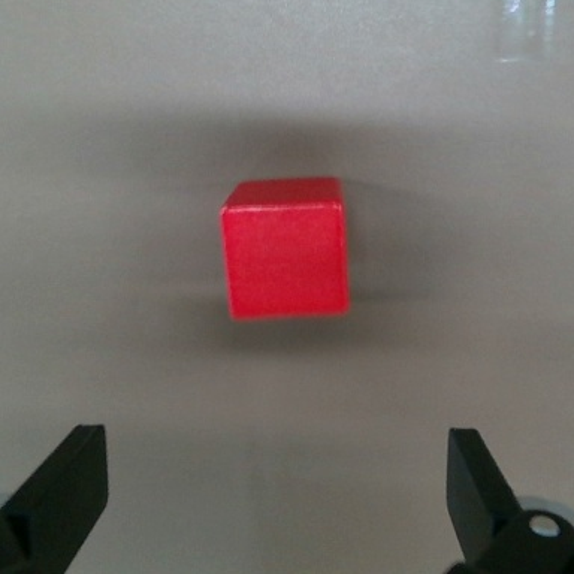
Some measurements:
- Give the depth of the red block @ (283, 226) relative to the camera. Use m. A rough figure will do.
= 0.24
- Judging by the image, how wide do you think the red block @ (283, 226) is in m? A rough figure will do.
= 0.05
